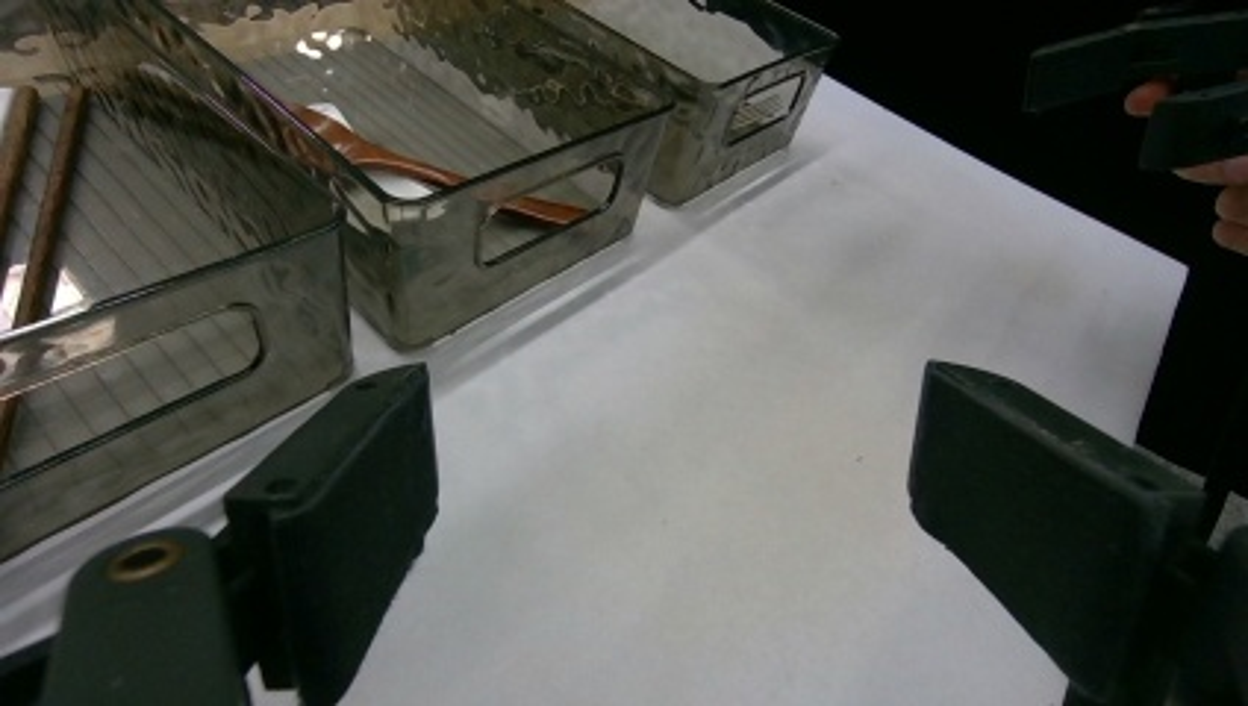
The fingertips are 12.5 cm off the tabletop.
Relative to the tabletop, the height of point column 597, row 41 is 7.0 cm.
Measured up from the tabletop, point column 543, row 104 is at 3.2 cm.
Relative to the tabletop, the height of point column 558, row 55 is 5.9 cm.
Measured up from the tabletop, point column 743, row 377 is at 0.0 cm.
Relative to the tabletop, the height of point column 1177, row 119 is 14.3 cm.
